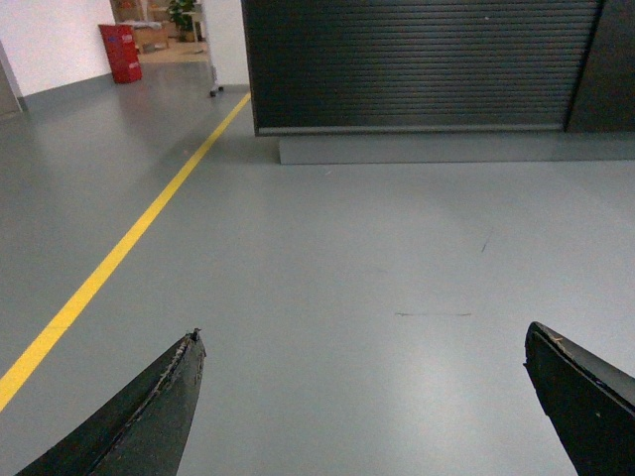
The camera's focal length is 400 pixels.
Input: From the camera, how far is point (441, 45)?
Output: Its depth is about 149.2 centimeters.
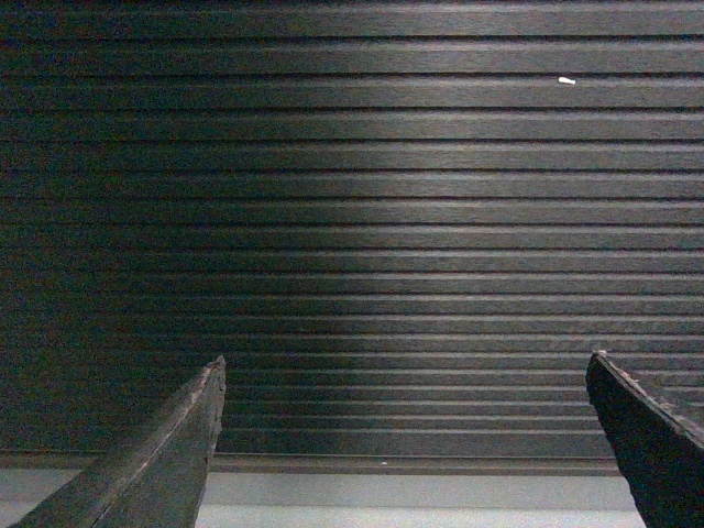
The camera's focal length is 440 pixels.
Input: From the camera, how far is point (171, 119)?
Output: Its depth is about 31.9 centimeters.
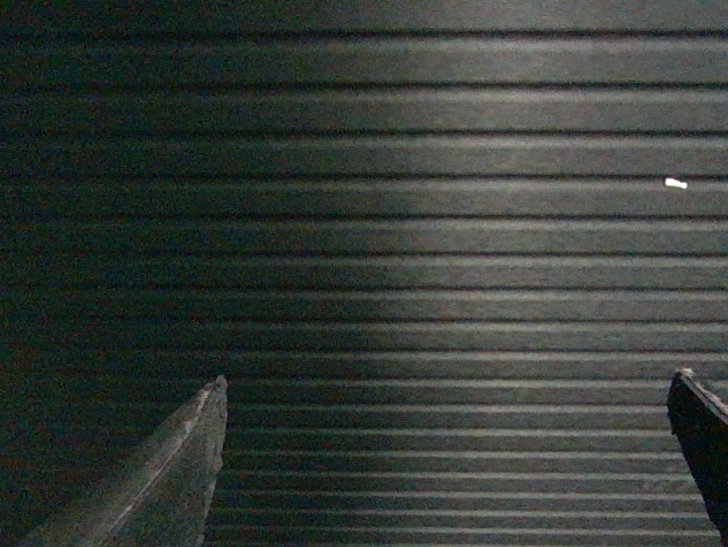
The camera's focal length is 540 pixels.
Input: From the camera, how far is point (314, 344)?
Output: Its depth is about 33.6 centimeters.
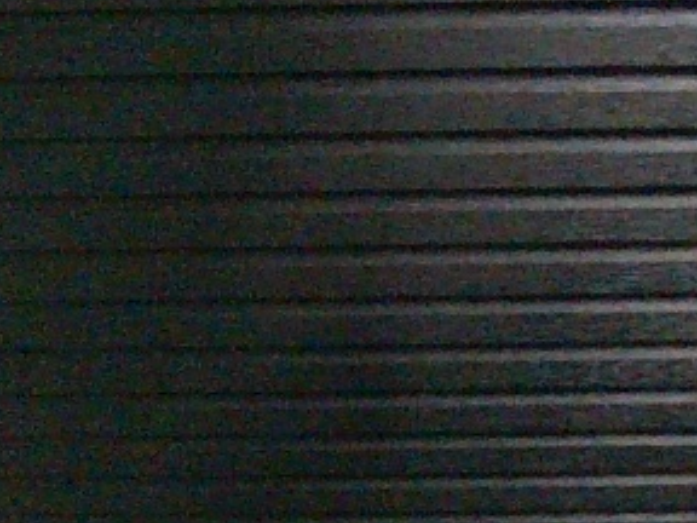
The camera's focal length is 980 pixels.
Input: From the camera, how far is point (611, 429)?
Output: Its depth is about 40.5 centimeters.
